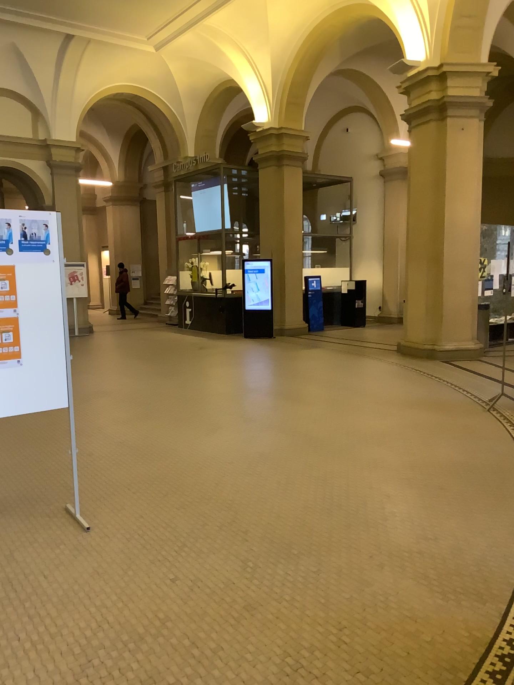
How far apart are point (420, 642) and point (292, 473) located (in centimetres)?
201

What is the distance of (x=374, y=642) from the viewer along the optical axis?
2.38 meters

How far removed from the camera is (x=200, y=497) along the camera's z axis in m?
3.91

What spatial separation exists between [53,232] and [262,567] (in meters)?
2.27

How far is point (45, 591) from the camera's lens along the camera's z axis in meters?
2.78

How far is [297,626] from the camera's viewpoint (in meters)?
2.49

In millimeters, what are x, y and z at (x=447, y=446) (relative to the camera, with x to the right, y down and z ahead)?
(1624, 951, 4816)

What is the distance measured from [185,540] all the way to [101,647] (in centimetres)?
96

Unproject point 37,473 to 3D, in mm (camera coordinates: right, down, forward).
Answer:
(-1659, 1054, 4305)

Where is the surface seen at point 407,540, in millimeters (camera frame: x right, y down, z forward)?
(864, 1177, 3244)

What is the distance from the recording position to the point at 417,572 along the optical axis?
9.53 feet

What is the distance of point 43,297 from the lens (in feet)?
11.1

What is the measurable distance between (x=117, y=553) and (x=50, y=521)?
0.65 m

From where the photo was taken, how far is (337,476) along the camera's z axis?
4250mm

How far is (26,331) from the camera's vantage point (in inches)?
132

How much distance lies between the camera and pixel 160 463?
459 centimetres
